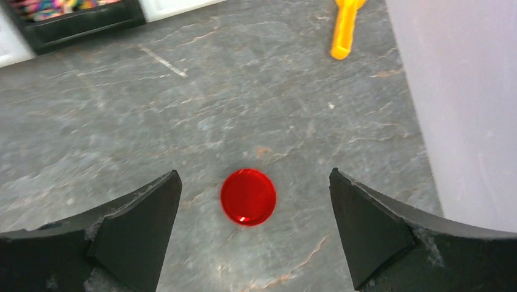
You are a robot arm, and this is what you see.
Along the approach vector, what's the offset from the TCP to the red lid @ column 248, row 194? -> 6.7 cm along the approach axis.
